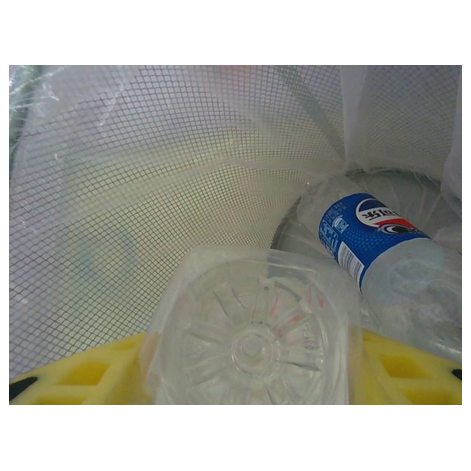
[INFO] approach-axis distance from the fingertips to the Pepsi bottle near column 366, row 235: 11cm.
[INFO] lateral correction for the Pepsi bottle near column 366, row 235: Right: 9cm.
